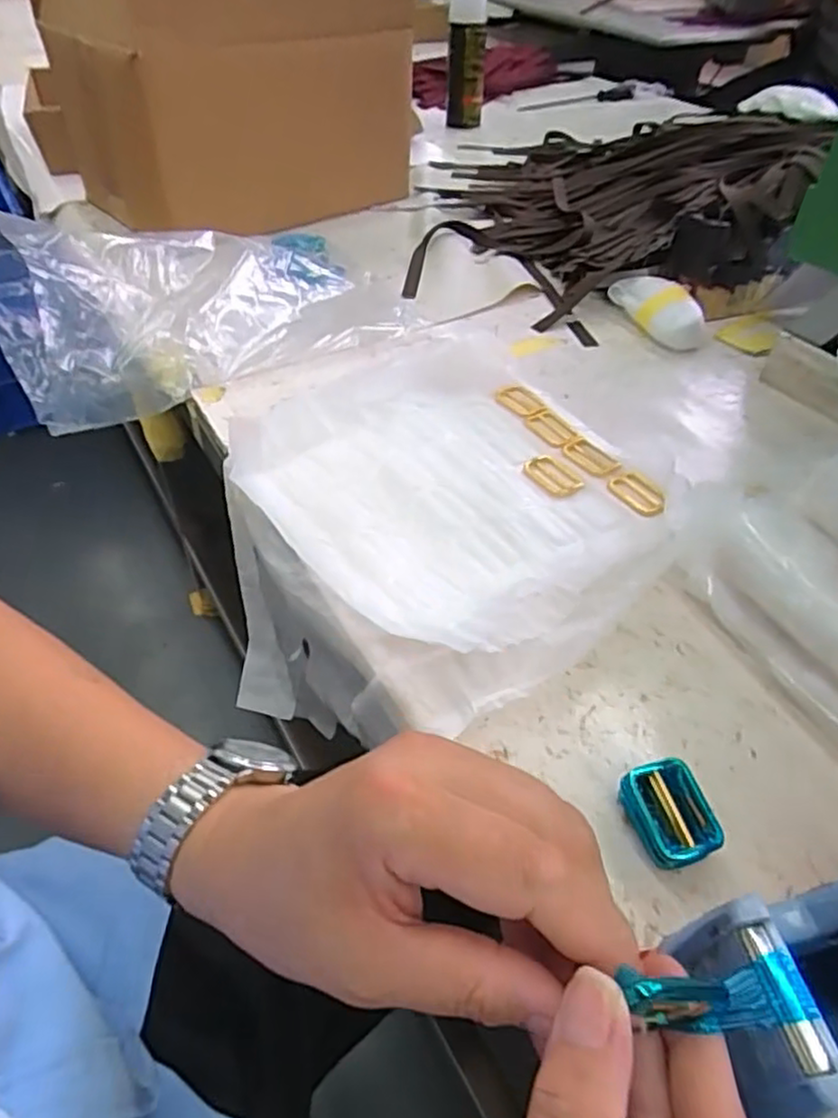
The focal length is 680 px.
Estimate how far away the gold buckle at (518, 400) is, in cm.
58.9
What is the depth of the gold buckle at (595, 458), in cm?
53.9
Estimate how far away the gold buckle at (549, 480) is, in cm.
51.6
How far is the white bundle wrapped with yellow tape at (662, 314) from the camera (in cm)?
69.2
